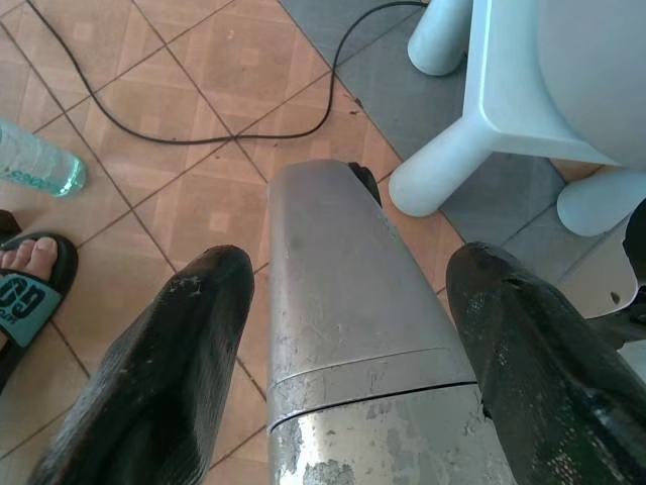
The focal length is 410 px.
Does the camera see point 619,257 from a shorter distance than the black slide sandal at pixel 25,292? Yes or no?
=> Yes.
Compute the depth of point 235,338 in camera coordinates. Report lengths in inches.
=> 3.7 inches.
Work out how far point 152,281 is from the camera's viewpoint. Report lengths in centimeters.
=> 63.7 centimeters.
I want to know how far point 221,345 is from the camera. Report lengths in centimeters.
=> 7.5 centimeters.
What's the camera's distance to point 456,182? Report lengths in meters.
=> 0.529 meters.
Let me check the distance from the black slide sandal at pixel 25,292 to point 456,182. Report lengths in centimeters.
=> 61.9 centimeters.
